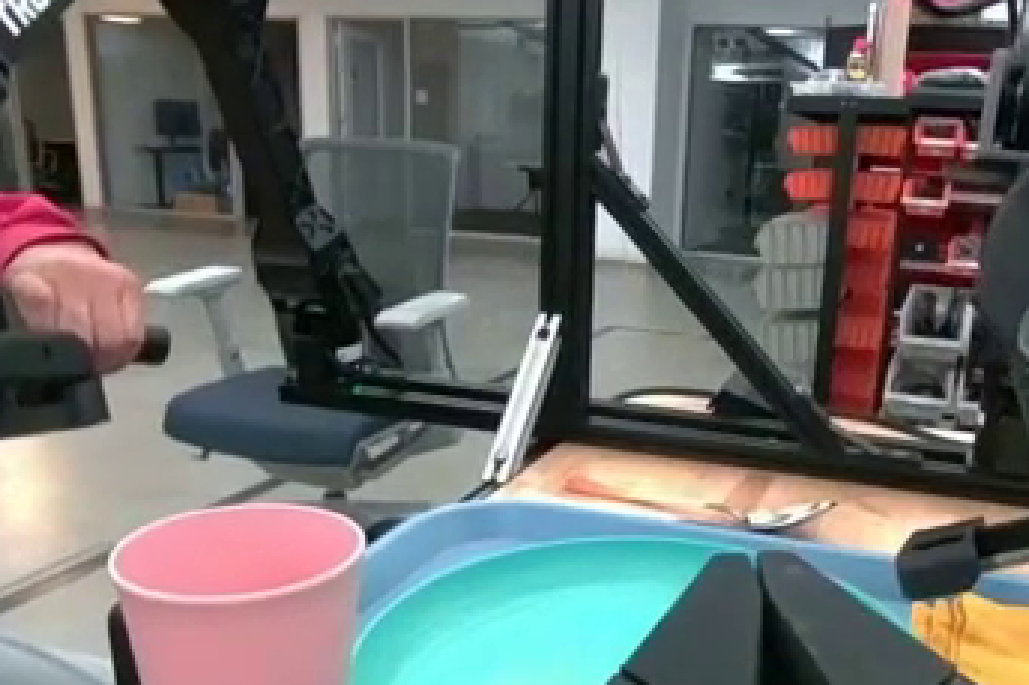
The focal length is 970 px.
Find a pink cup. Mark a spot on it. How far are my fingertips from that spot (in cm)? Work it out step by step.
Where the fingertips would meet: at (747, 587), depth ≈ 10.9 cm
Pink cup: at (240, 572), depth ≈ 35.8 cm
Forward = object depth − fingertip depth = 35.8 − 10.9 = 24.9 cm
Right of the fingertips ≈ -16.3 cm
Down from the fingertips ≈ 3.7 cm
Straight-line distance = √(forward² + right² + down²) = √(24.9² + (-16.3)² + 3.7²) = 30.0 cm
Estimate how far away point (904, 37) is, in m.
2.505
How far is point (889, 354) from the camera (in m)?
2.400
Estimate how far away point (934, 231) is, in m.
2.363
